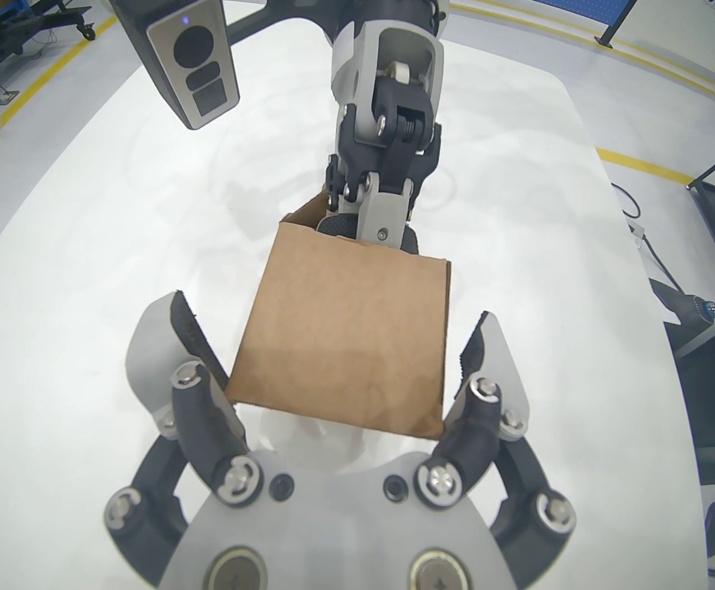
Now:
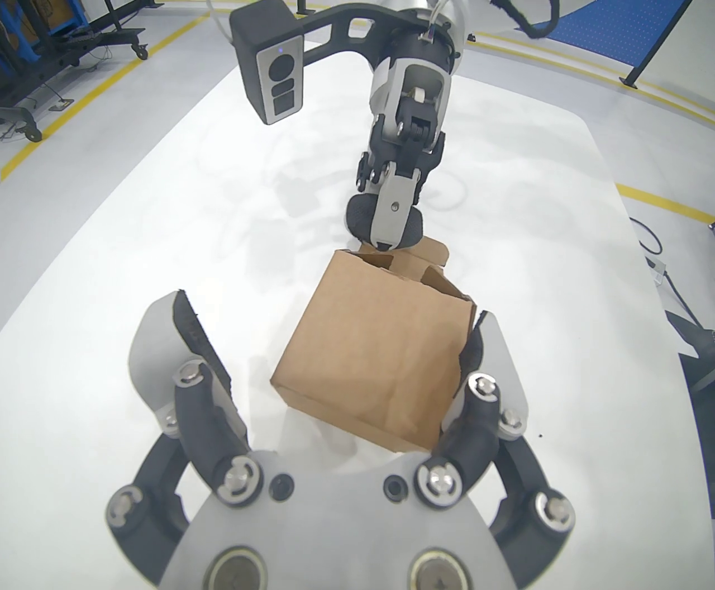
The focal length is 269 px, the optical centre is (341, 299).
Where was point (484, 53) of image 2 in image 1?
[455, 14]
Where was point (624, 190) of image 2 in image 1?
[603, 154]
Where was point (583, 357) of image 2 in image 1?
[572, 351]
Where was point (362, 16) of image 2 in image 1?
out of view
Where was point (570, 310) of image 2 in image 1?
[557, 298]
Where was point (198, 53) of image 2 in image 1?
hidden
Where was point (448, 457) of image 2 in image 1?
on the gripper
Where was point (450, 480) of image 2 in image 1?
on the gripper
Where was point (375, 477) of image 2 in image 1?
on the gripper
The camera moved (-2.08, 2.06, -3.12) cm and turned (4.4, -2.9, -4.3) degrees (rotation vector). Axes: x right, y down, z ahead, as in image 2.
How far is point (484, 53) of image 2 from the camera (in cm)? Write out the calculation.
Match in image 1: (455, 14)
Lens distortion: too large to triangulate
Depth by eye ≈ 203.1 cm
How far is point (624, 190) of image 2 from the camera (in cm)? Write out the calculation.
Match in image 1: (603, 154)
Lens distortion: too large to triangulate
Depth by eye ≈ 133.3 cm
